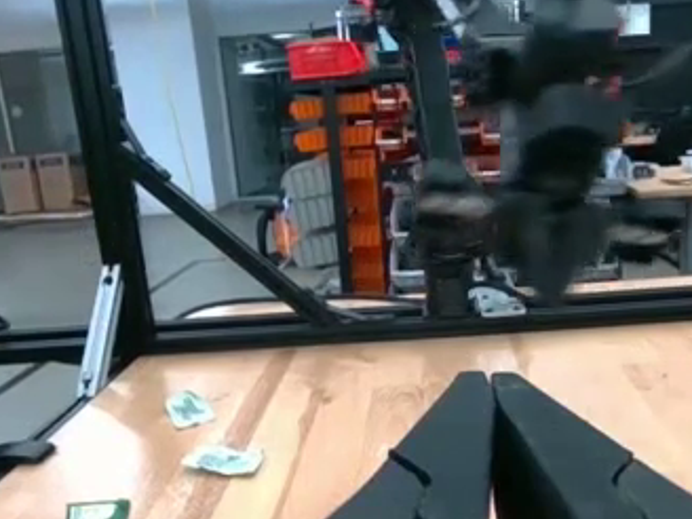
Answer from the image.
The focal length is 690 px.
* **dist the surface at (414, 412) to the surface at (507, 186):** 22.2 cm
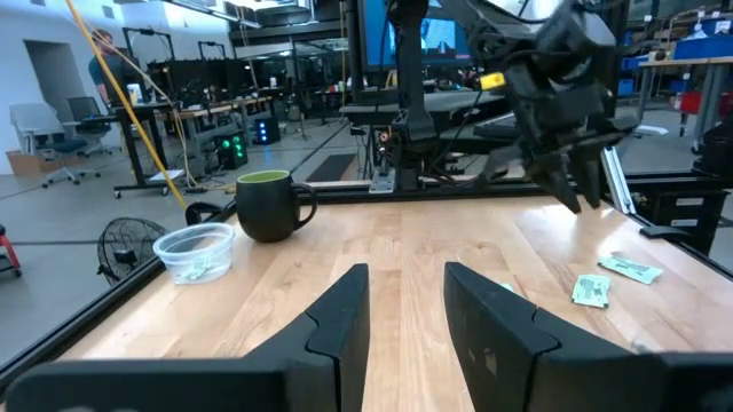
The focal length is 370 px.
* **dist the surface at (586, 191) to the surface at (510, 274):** 13.6 cm
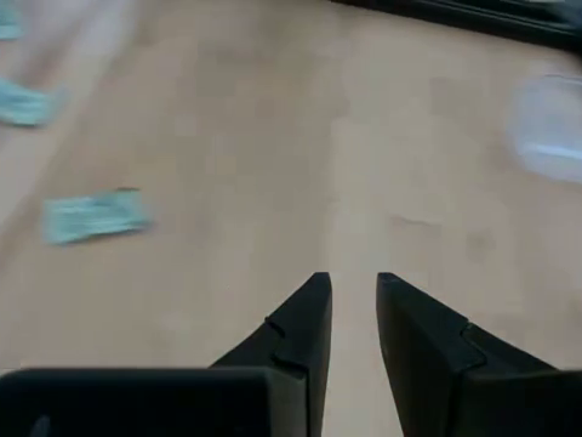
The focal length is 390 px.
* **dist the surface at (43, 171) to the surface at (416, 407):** 28.0 cm
